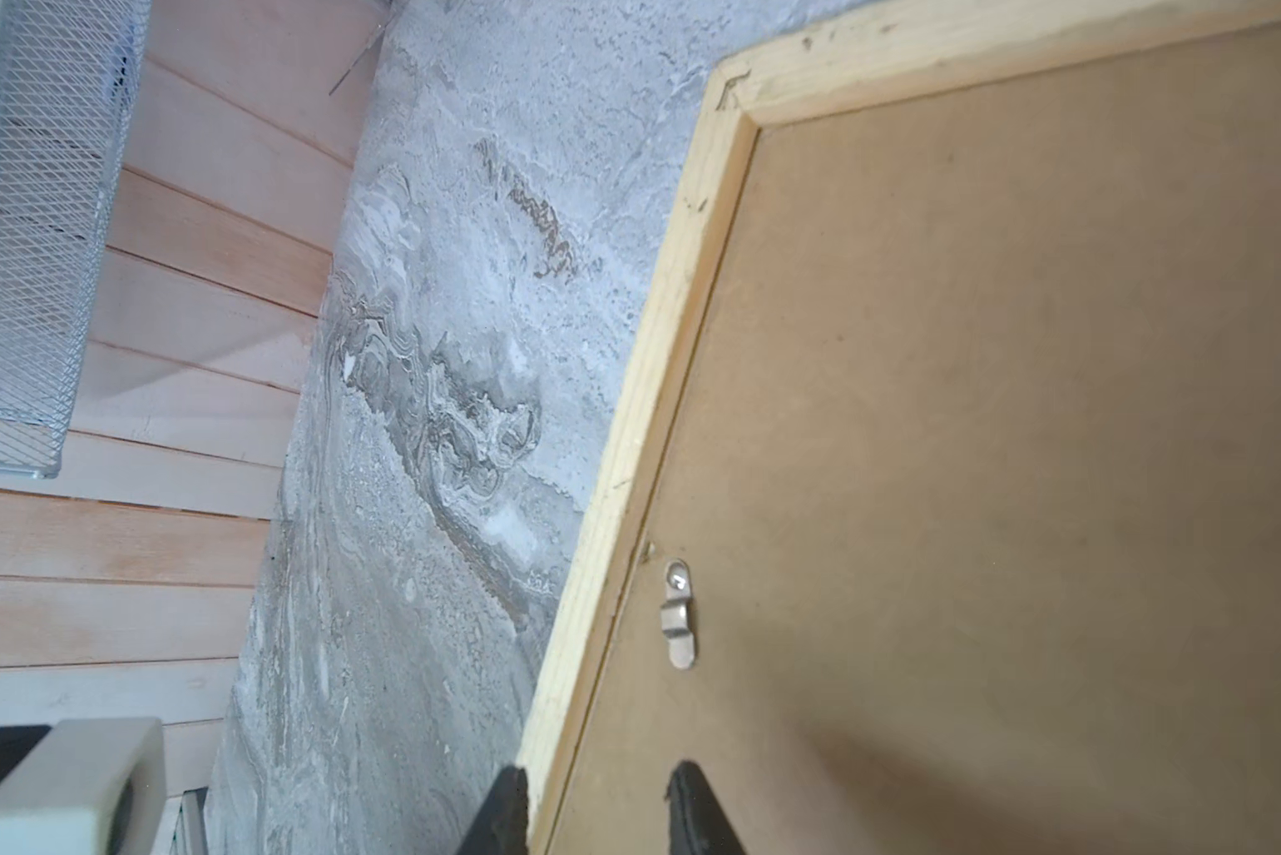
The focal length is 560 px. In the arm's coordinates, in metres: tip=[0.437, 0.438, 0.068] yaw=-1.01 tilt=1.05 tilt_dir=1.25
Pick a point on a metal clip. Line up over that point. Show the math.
Metal clip: at (675, 608)
Going straight down, the gripper lands at: (720, 761)
Gap right in the image ≈ -0.009 m
Gap up in the image ≈ 0.031 m
Image right, in the arm's axes = (cos(yaw), sin(yaw)) = (cos(-1.01), sin(-1.01)) = (0.532, -0.847)
Image up, in the arm's axes = (-sin(yaw), cos(yaw)) = (0.847, 0.532)
Move = gap right × image right + gap up × image up = -0.009 × (0.532, -0.847) + 0.031 × (0.847, 0.532) = (0.021, 0.024) m
Goal = tip + move = (0.437, 0.438) + (0.021, 0.024) = (0.458, 0.462) m
Length of the move = √(0.021² + 0.024²) = 0.032 m
Lined up to begin with (within 0.02 m)? 0.032 ≥ 0.02, so no
